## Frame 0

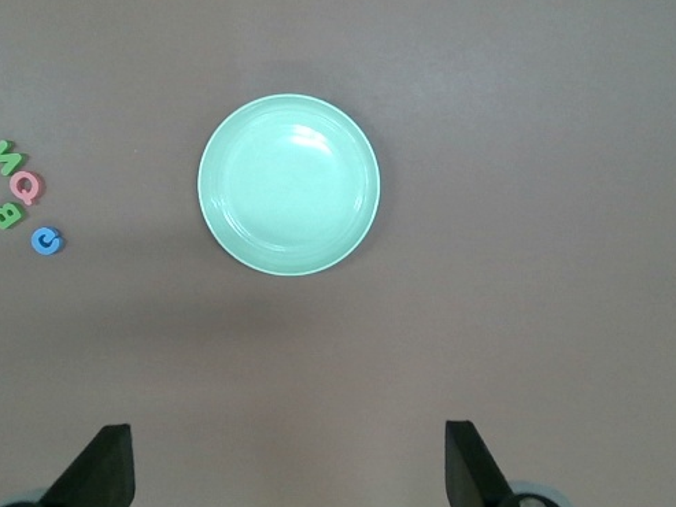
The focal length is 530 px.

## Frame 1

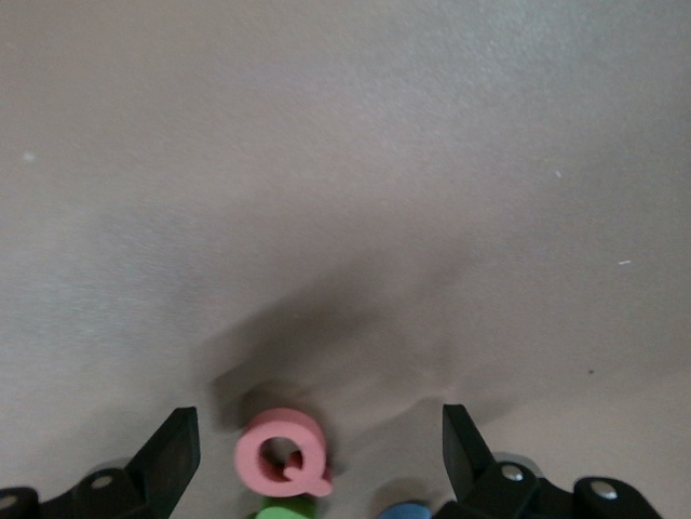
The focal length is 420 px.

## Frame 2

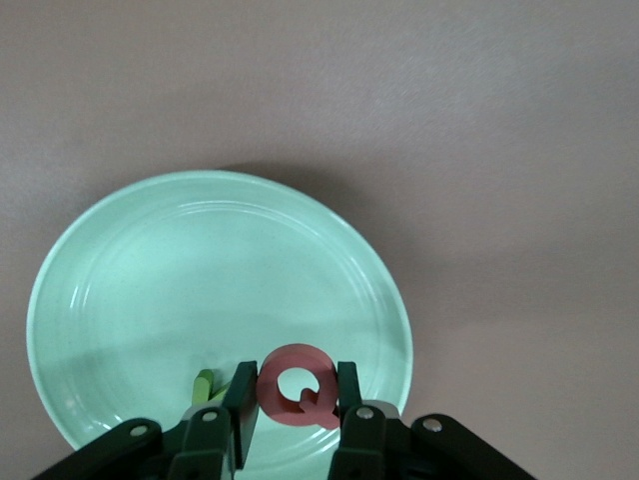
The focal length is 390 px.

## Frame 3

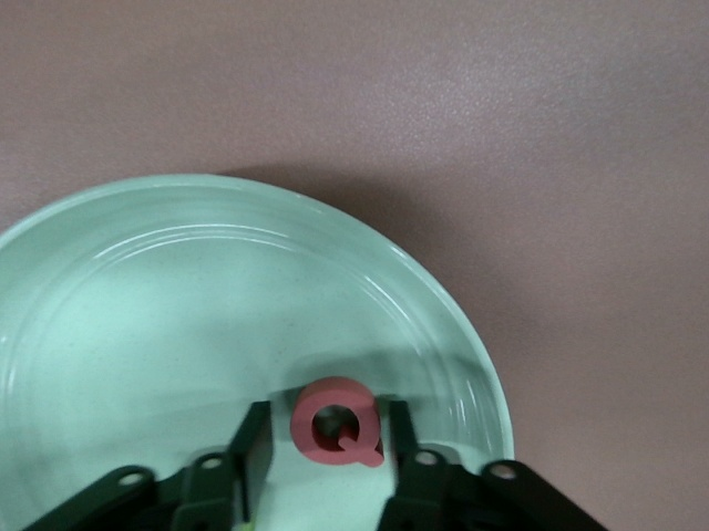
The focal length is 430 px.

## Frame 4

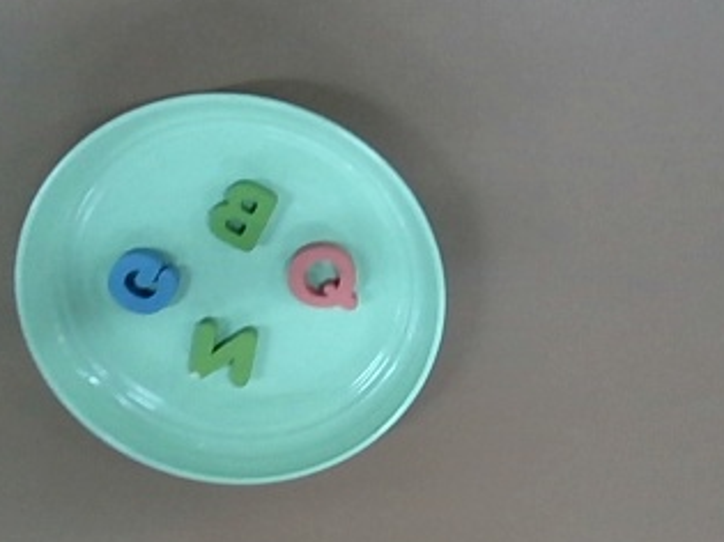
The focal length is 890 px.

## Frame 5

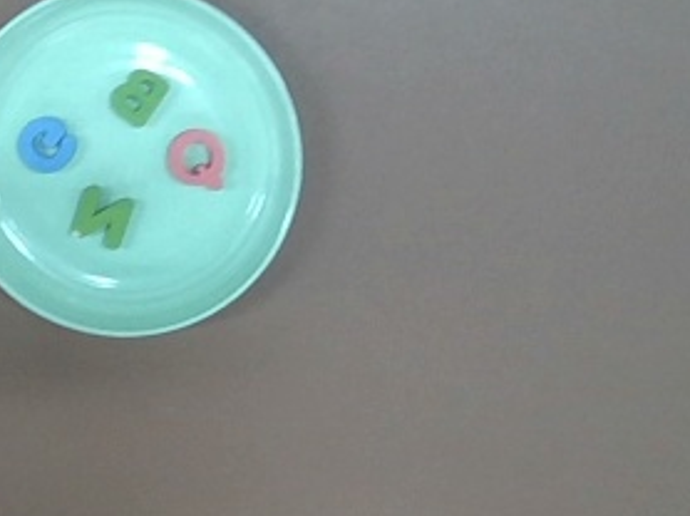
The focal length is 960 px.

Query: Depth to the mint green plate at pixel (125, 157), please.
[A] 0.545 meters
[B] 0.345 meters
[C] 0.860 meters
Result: A
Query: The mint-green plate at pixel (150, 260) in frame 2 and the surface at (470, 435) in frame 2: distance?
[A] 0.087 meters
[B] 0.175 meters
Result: B
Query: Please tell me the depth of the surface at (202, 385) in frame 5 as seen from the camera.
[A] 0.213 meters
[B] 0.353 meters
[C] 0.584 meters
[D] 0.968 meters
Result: C
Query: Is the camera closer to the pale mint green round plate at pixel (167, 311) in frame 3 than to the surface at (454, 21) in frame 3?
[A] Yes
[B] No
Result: B
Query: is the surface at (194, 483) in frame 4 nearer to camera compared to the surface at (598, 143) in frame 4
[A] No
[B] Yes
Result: A
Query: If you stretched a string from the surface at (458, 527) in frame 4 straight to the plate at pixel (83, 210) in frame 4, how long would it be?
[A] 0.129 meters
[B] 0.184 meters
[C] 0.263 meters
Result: C
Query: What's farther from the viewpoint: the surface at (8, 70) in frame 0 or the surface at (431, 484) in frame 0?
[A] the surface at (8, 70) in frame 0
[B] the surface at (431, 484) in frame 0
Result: B
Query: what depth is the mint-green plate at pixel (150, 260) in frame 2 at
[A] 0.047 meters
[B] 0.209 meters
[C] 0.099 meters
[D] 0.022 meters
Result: B
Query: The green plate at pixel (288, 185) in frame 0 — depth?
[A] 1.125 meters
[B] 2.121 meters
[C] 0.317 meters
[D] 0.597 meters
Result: D
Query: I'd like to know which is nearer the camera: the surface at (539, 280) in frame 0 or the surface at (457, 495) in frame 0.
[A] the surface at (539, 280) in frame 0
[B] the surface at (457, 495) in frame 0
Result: B
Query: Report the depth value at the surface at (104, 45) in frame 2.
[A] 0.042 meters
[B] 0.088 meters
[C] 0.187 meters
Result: C
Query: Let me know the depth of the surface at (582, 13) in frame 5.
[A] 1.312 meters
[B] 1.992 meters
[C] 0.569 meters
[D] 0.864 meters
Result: C
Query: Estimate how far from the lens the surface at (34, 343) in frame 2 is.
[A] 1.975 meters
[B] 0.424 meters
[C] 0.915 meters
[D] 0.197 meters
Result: D
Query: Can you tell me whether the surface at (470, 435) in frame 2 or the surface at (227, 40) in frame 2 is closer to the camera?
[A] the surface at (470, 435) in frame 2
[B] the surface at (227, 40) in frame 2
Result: A
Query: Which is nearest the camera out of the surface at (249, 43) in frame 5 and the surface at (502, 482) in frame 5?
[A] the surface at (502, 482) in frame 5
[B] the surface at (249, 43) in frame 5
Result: B
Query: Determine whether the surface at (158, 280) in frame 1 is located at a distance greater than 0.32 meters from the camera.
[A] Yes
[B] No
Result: B
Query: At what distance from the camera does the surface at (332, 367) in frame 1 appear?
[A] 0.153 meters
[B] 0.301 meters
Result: A
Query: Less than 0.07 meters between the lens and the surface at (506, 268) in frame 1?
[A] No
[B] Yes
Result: A
